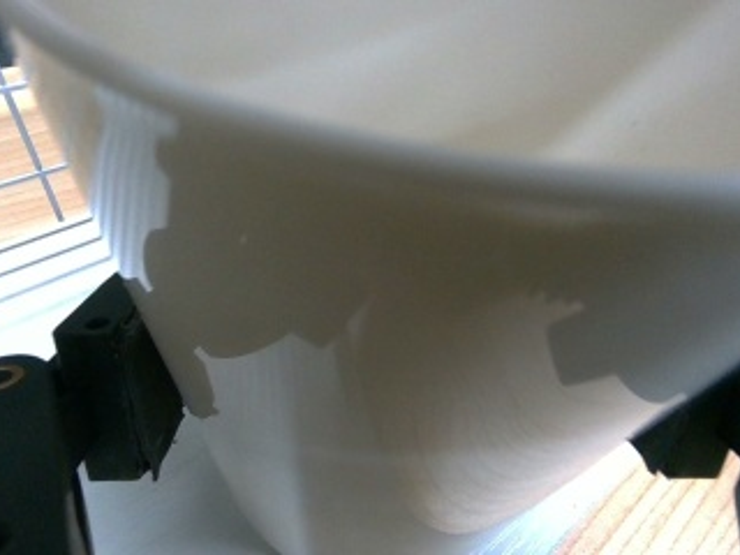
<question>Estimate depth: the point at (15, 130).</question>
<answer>200 millimeters</answer>
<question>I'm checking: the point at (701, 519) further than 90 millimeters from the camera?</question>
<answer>Yes</answer>
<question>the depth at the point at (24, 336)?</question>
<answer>125 millimeters</answer>
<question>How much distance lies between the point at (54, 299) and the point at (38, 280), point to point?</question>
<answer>9 millimeters</answer>
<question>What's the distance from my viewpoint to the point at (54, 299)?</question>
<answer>135 millimeters</answer>
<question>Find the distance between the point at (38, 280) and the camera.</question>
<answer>137 millimeters</answer>
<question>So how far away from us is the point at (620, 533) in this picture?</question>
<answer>125 millimeters</answer>
